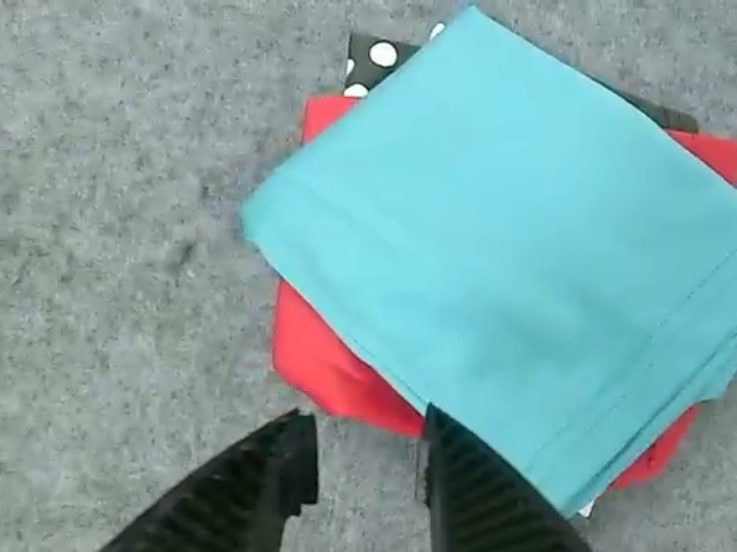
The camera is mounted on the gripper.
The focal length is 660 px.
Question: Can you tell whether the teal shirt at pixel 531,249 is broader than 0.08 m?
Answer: Yes.

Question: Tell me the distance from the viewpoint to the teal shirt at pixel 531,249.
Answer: 0.239 m.

